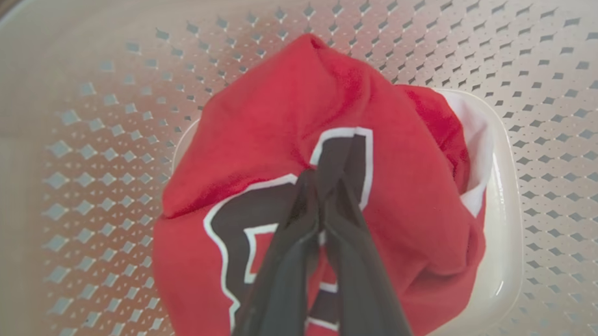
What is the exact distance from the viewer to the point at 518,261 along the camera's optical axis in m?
0.239

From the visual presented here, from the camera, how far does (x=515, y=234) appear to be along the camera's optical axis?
0.788ft

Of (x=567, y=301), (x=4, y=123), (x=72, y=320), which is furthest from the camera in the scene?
(x=567, y=301)

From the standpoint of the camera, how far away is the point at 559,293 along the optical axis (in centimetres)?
20.6

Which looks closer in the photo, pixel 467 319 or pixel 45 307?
pixel 45 307

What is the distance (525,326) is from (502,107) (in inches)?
6.32

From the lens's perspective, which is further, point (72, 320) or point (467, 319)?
point (467, 319)

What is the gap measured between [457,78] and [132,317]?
0.243 m

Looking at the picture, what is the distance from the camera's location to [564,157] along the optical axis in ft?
0.658

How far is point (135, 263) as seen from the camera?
0.585ft

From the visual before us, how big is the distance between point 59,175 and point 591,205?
28.6 cm

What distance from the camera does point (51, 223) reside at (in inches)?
5.32

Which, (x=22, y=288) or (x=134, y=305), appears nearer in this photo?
(x=22, y=288)

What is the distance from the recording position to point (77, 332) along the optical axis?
0.144 meters

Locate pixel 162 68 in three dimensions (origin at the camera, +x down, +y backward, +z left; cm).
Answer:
(-4.8, -16.2, 6.6)

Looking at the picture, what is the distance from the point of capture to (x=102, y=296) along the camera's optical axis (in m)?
0.158

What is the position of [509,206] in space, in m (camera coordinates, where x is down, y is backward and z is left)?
(0.031, -0.242, -0.167)

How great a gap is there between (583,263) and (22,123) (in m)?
0.302

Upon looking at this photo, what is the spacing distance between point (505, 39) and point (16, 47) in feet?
0.717

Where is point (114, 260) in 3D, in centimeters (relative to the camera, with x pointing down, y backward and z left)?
(4.5, -16.6, 8.9)

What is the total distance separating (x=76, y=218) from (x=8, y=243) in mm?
30

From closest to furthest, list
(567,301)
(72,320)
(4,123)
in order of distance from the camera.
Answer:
(4,123) → (72,320) → (567,301)

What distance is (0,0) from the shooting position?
9.7 centimetres
